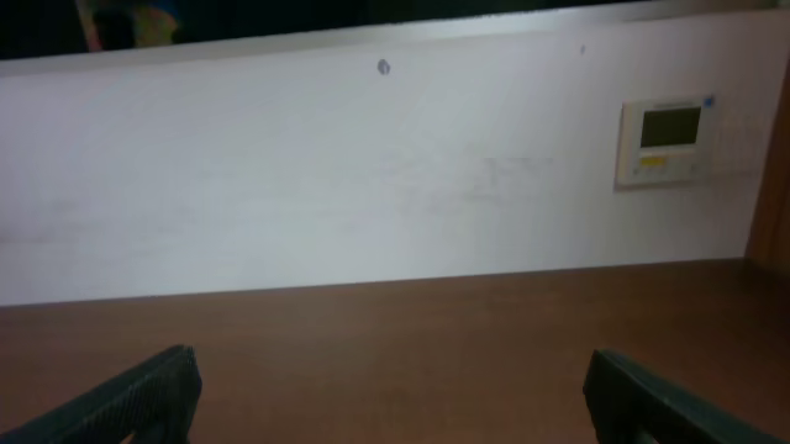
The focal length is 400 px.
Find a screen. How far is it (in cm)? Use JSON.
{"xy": [668, 139], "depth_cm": 57.5}
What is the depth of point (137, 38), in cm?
58.4
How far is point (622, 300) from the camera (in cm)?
55.6
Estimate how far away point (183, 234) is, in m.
0.648
